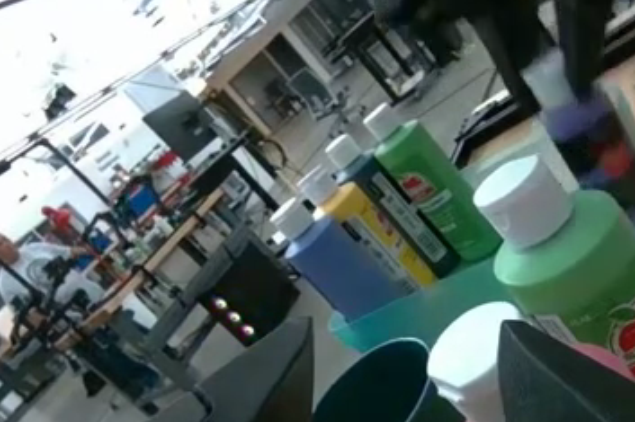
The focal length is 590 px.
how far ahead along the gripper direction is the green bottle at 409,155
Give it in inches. That'd be 15.8 in.
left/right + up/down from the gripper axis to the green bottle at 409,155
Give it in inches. In the end effector's frame, pointing the fingers straight at the green bottle at 409,155 calls for a shift of 1.1 in right and 1.4 in down.
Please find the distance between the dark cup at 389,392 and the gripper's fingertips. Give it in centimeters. About 20.3 cm straight-line.
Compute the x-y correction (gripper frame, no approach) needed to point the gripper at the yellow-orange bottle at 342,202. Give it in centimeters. It's 2.9 cm left and 6.8 cm down in the gripper's frame.
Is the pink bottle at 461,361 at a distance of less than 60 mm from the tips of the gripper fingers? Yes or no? Yes
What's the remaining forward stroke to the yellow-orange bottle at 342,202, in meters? 0.368 m or so.
